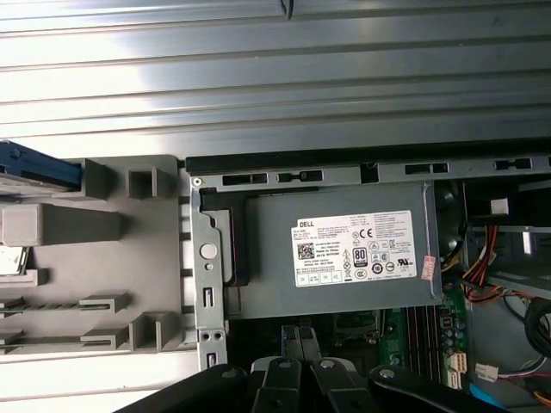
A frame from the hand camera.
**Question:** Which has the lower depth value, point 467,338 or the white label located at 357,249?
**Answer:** white label located at 357,249

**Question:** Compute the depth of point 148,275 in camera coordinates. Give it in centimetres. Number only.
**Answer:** 36.4

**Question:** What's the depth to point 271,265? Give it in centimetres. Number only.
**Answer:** 21.4

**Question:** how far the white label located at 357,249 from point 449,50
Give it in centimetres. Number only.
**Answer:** 30.6

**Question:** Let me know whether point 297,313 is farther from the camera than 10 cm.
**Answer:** yes

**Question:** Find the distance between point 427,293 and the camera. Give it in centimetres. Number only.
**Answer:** 21.5

